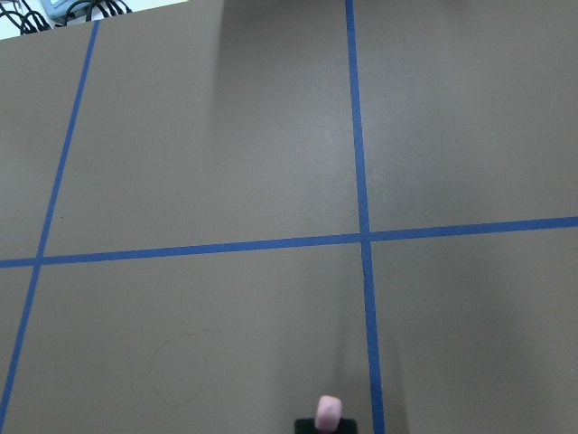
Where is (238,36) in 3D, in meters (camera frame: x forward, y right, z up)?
(0.583, -0.072, 0.250)

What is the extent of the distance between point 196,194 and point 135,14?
351mm

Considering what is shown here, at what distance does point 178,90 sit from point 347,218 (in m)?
0.302

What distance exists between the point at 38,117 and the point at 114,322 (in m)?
0.353

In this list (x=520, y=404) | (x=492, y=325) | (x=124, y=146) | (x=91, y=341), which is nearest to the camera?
(x=520, y=404)

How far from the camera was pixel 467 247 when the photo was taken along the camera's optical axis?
40.8 centimetres

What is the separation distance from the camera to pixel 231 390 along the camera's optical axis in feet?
1.338

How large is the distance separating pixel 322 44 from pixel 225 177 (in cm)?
21.8

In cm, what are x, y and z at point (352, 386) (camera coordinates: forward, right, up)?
(38.4, 5.8, -15.7)

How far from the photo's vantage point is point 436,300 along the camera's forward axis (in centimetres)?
39.6

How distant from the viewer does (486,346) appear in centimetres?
37.2

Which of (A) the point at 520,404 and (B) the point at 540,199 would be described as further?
(B) the point at 540,199

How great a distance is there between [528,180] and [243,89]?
13.83 inches

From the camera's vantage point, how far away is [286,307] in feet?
1.397

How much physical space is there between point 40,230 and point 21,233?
2.8 cm

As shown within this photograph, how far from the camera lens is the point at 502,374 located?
0.361 m

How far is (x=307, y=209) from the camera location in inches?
18.17

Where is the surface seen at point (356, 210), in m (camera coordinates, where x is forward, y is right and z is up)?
(0.448, 0.071, 0.006)

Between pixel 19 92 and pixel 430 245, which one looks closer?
pixel 430 245

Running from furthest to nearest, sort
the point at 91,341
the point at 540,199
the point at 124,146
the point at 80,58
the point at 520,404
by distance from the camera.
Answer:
the point at 80,58, the point at 124,146, the point at 91,341, the point at 540,199, the point at 520,404

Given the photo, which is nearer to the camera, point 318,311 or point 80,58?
point 318,311

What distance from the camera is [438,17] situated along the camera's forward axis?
0.517 metres

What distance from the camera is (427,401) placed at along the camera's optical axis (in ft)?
1.201
